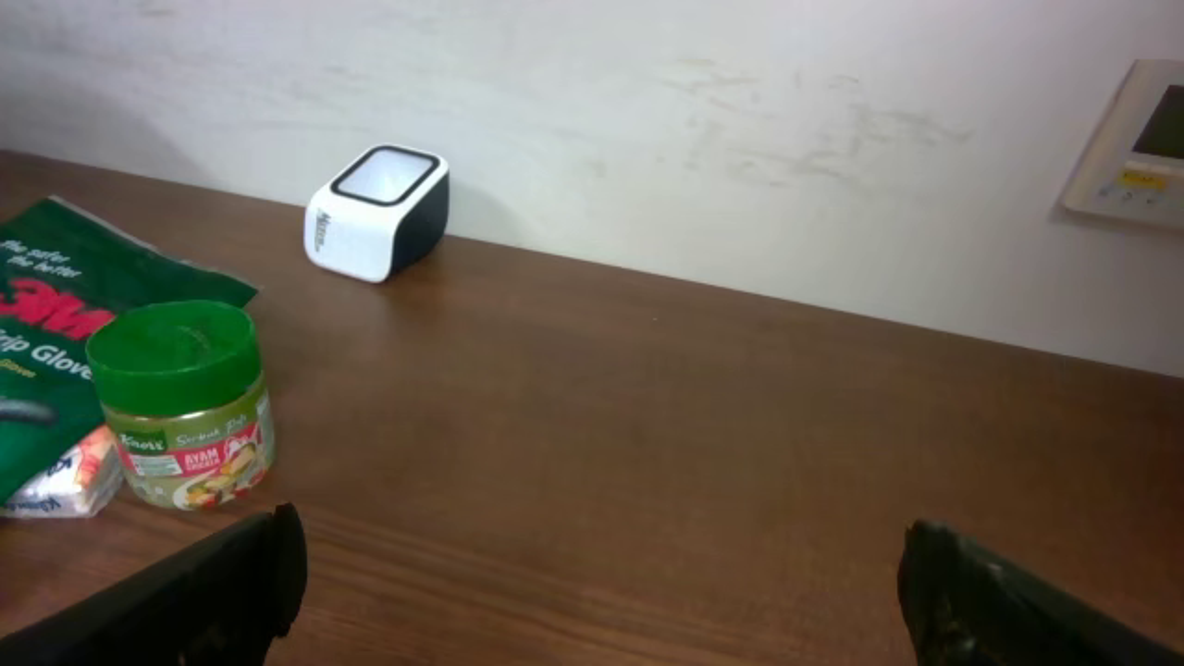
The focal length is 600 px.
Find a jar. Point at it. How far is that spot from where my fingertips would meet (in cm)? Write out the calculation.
Where the fingertips would meet: at (585, 551), depth ≈ 9.5 cm
Jar: at (174, 352), depth ≈ 26.7 cm
Forward = object depth − fingertip depth = 26.7 − 9.5 = 17.2 cm
Right of the fingertips ≈ -18.4 cm
Down from the fingertips ≈ -2.5 cm
Total distance = √(forward² + right² + down²) = √(17.2² + (-18.4)² + (-2.5)²) = 25.3 cm
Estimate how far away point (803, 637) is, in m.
0.28
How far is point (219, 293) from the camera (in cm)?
37.9
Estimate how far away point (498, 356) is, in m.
0.46
